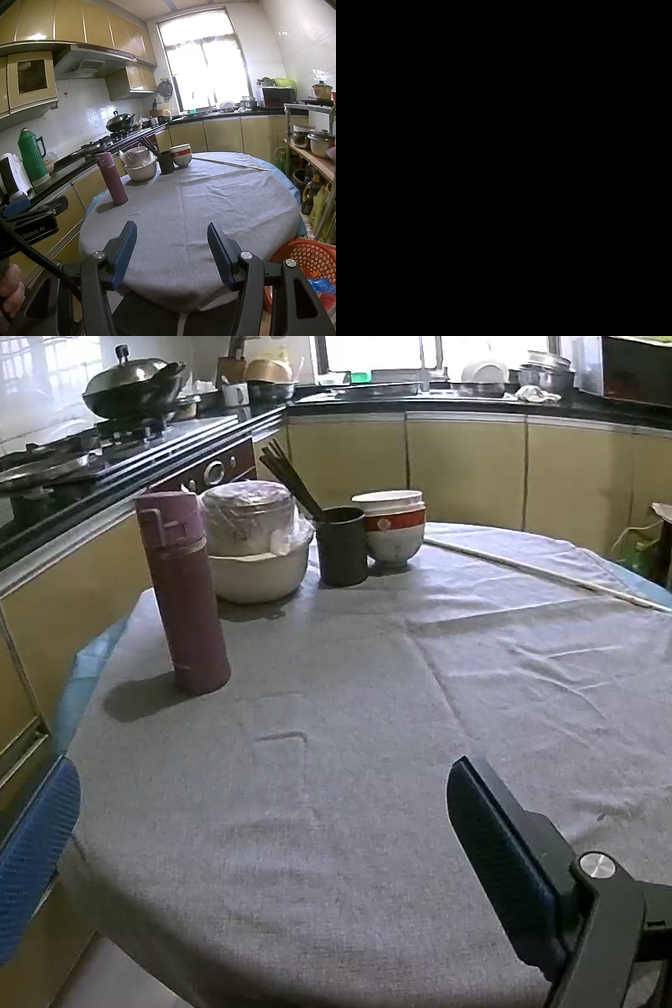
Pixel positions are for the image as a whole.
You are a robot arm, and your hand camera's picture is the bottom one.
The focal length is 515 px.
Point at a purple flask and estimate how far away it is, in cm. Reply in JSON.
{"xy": [184, 591], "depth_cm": 51.3}
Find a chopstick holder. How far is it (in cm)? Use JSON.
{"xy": [343, 546], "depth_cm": 73.9}
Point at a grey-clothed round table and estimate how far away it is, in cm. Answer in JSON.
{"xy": [429, 717], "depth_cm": 47.9}
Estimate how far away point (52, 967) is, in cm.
68.5
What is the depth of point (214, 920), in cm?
31.7
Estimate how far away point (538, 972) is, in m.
0.237
